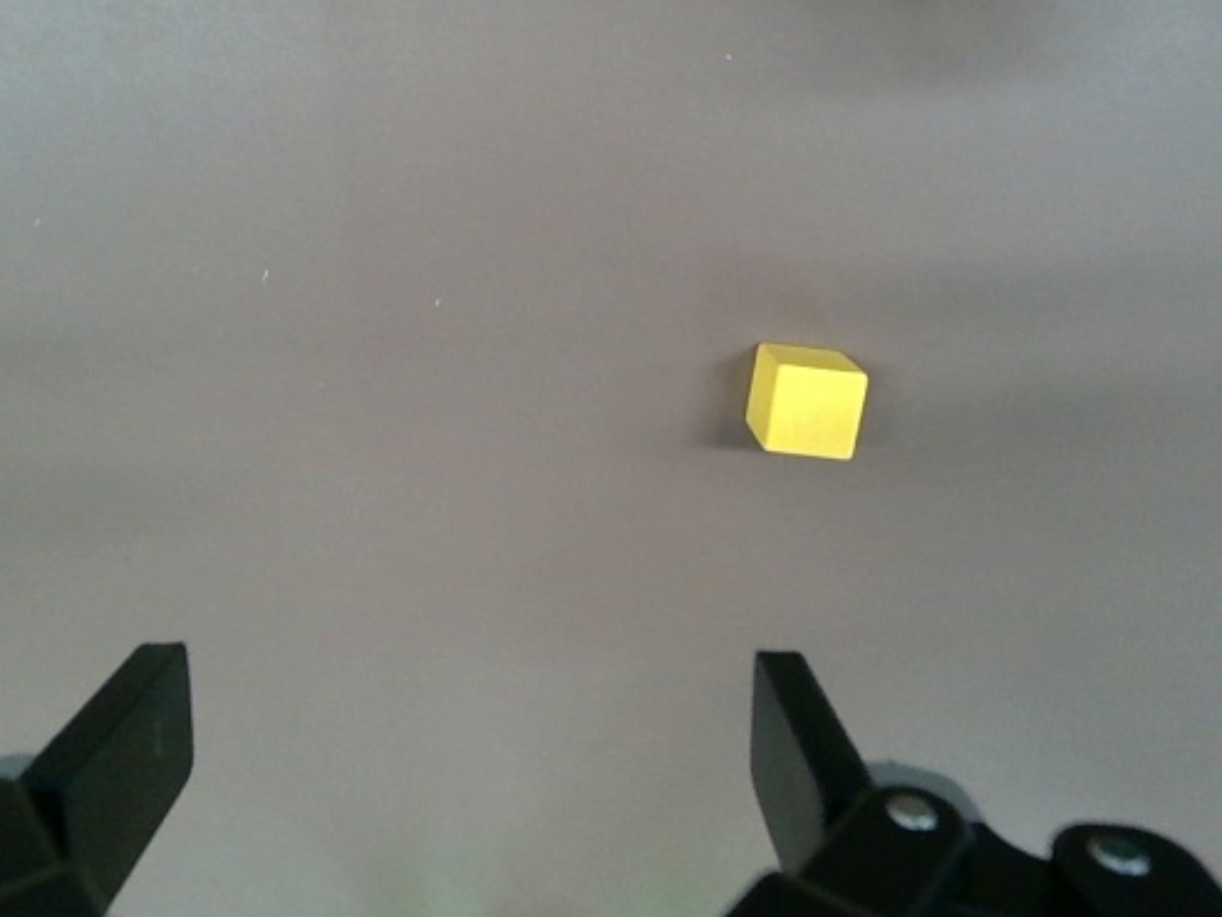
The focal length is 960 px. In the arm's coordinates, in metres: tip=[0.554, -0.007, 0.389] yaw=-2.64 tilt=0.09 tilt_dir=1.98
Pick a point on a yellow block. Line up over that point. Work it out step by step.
Yellow block: at (804, 402)
Spot straight below the gripper: (523, 291)
Error right in the image ≈ 0.150 m
Error up in the image ≈ -0.054 m
Image right, in the arm's axes = (cos(yaw), sin(yaw)) = (cos(-2.64), sin(-2.64)) = (-0.877, -0.481)
Image up, in the arm's axes = (-sin(yaw), cos(yaw)) = (0.481, -0.877)
Move = error right × image right + error up × image up = 0.150 × (-0.877, -0.481) + (-0.054) × (0.481, -0.877) = (-0.158, -0.025) m
New position = tip + move = (0.554, -0.007) + (-0.158, -0.025) = (0.396, -0.032) m
Length of the move = √((-0.158)² + (-0.025)²) = 0.160 m
Lined up to begin with (within 0.02 m)? 0.160 ≥ 0.02, so no
